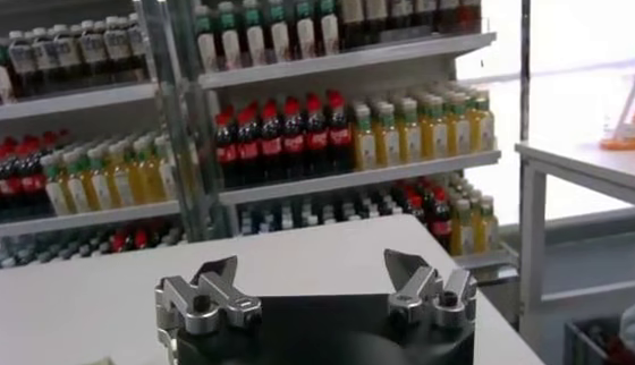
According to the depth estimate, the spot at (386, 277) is 48.0 cm from the camera.
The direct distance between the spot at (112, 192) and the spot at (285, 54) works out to 68.4 cm.
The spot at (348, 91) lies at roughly 142.8 cm from the camera.
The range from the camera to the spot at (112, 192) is 115.2 cm.
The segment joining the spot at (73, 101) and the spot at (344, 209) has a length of 89.9 cm.
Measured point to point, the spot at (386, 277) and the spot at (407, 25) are 88.5 cm apart.
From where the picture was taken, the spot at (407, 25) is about 111.9 cm away.
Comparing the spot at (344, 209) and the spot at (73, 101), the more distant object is the spot at (344, 209).
